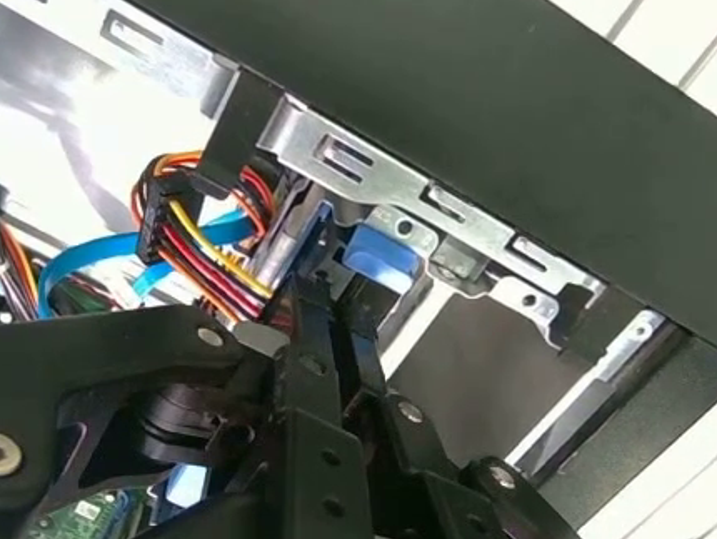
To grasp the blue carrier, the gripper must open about 1.1 centimetres.
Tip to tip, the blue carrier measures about 1.8 centimetres.
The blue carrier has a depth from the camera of 15.2 centimetres.
